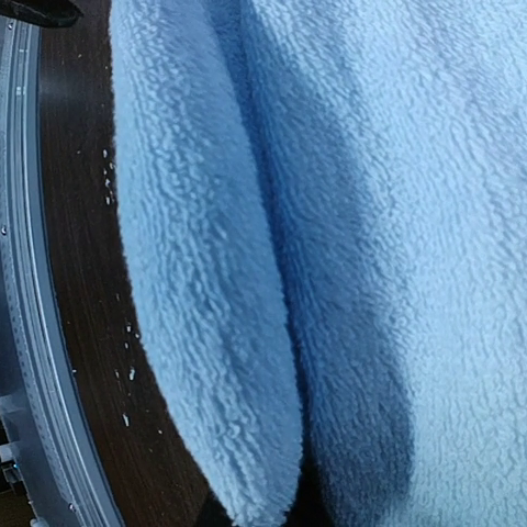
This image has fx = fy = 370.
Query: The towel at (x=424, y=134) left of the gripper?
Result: No
